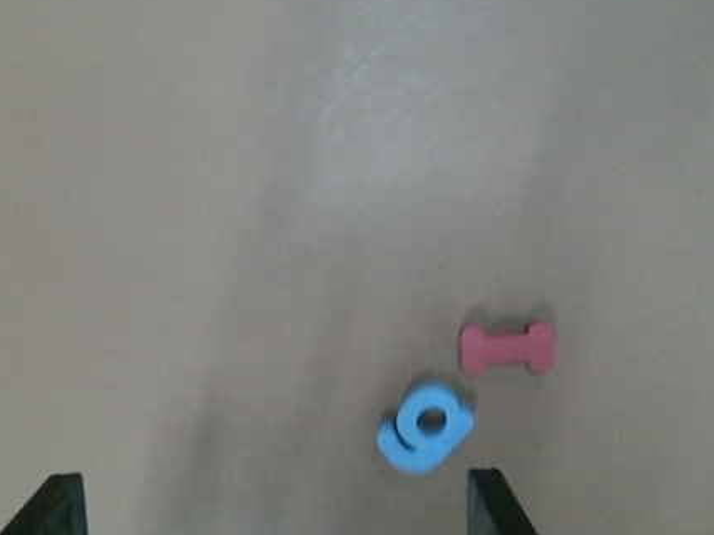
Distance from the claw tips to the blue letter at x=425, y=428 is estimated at 8.9 centimeters.
